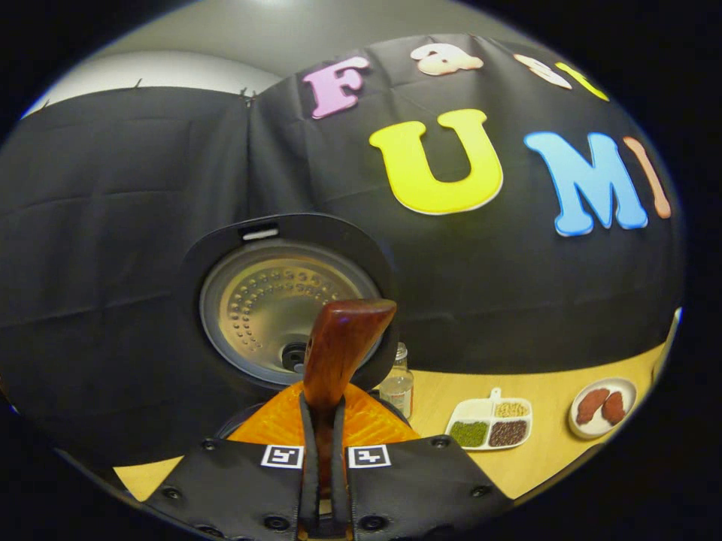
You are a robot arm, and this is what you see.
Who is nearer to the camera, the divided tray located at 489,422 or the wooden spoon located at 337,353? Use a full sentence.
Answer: From the camera's viewpoint, the closer of the divided tray located at 489,422 and the wooden spoon located at 337,353 is the wooden spoon.
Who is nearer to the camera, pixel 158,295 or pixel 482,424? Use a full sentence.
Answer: From the camera's viewpoint, the closer of pixel 158,295 and pixel 482,424 is pixel 482,424.
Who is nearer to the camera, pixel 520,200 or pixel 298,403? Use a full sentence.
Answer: From the camera's viewpoint, the closer of pixel 520,200 and pixel 298,403 is pixel 298,403.
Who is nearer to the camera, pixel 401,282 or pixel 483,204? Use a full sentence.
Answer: From the camera's viewpoint, the closer of pixel 401,282 and pixel 483,204 is pixel 483,204.
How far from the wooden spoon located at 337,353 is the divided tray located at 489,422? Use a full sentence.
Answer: Taking depth into account, the divided tray located at 489,422 and the wooden spoon located at 337,353 are 45 centimetres apart.
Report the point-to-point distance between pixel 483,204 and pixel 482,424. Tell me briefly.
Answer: The distance from pixel 483,204 to pixel 482,424 is 55 centimetres.
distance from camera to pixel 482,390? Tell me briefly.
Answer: From the lens, pixel 482,390 is about 44 centimetres away.
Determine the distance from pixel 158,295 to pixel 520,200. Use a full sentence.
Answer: A straight line from pixel 158,295 to pixel 520,200 would be 107 centimetres long.
